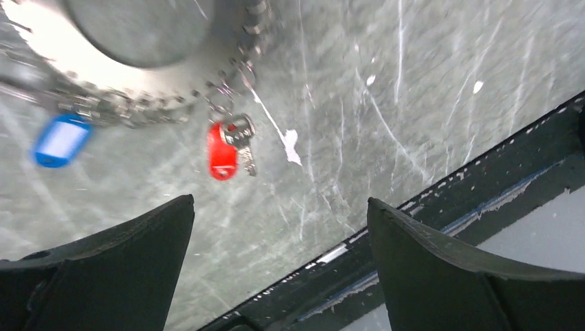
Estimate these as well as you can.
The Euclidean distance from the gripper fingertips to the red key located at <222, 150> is 0.10 meters.
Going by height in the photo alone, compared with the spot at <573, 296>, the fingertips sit higher.
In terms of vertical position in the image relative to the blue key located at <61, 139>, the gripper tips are further down.
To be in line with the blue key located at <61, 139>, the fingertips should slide 0.15 meters to the left.
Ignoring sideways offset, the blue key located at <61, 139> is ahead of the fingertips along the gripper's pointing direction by 0.06 meters.
